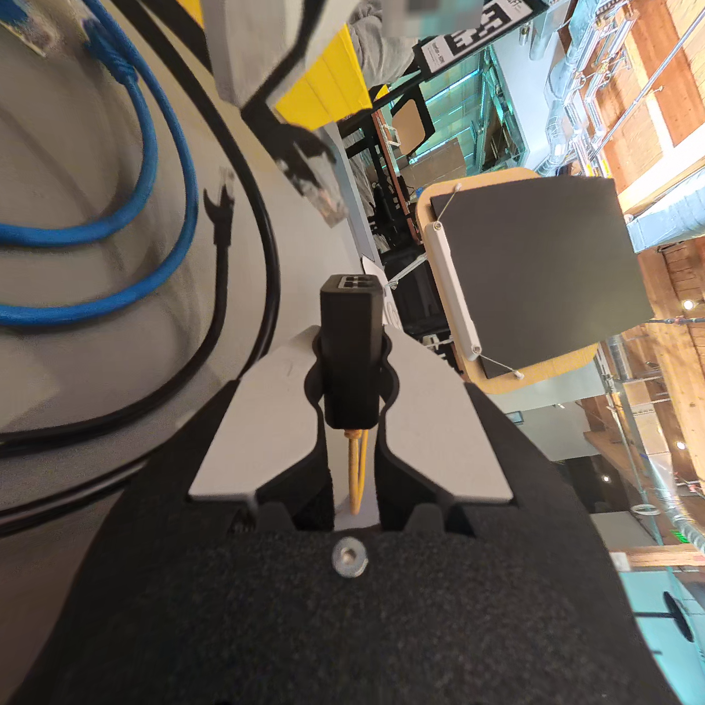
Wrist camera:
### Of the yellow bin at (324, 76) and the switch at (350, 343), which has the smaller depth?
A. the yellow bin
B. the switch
B.

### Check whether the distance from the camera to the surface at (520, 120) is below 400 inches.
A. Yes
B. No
A.

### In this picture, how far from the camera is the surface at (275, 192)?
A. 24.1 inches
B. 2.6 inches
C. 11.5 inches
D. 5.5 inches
C.

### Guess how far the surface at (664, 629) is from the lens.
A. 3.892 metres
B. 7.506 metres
A.

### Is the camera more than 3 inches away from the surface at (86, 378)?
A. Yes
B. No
A.

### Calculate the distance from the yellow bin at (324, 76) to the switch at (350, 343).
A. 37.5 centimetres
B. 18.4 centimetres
A.

